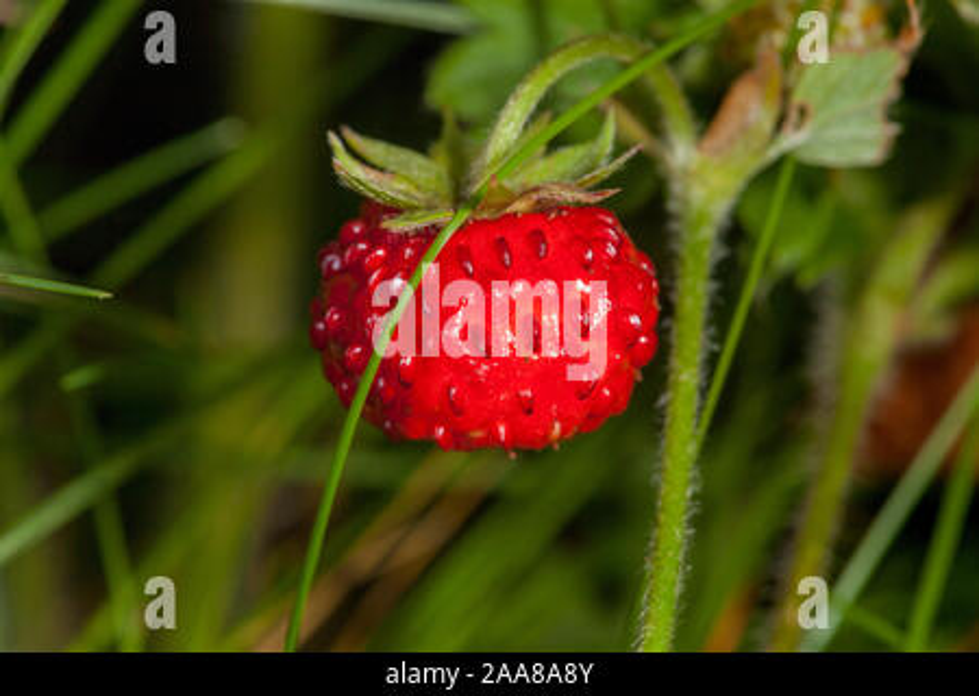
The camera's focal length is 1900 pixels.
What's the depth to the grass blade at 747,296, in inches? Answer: Approximately 2.7 inches.
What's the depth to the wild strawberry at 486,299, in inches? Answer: Approximately 2.5 inches.
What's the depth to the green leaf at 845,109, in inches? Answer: Approximately 2.9 inches.
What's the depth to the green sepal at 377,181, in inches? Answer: Approximately 2.5 inches.
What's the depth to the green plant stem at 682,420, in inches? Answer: Approximately 2.7 inches.
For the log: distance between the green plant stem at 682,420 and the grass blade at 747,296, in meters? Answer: I get 0.005 meters.
